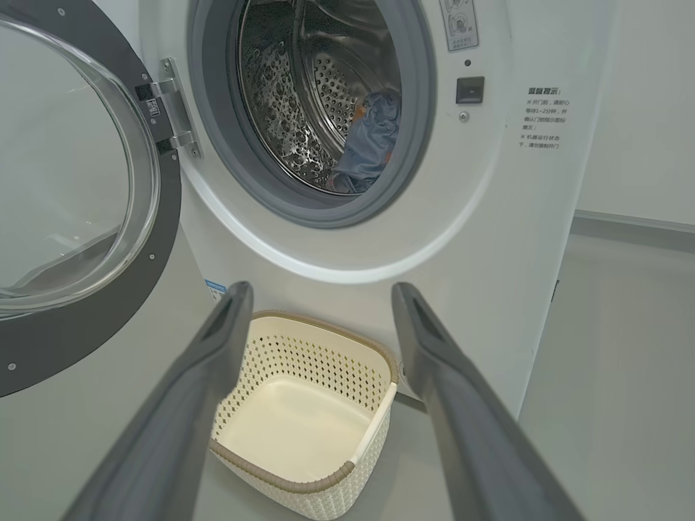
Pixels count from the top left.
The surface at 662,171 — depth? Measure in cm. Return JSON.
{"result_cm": 78.0}
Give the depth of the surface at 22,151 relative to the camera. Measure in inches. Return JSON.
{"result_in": 13.0}
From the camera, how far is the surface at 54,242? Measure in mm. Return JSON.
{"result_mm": 363}
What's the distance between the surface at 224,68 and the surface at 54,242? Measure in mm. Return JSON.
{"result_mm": 295}
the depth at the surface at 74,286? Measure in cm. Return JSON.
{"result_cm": 35.9}
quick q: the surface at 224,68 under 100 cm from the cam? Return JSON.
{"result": true}
